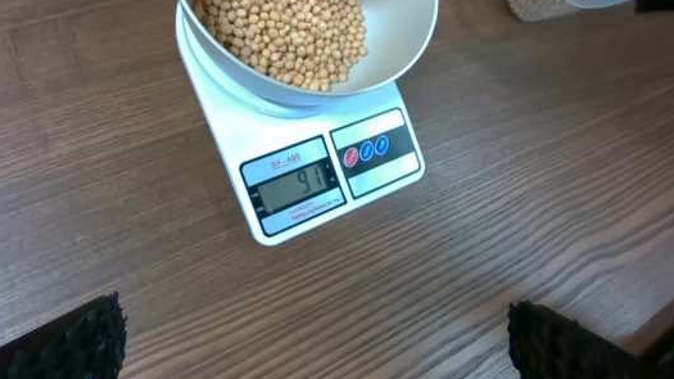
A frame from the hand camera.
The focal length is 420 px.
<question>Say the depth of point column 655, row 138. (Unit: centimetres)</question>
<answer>47.3 cm</answer>
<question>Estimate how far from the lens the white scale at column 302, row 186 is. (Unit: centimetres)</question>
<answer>30.3 cm</answer>
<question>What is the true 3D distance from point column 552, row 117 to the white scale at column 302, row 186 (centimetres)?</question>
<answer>28.1 cm</answer>
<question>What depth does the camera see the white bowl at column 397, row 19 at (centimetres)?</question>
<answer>29.2 cm</answer>
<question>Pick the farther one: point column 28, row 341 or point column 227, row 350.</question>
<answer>Point column 227, row 350</answer>
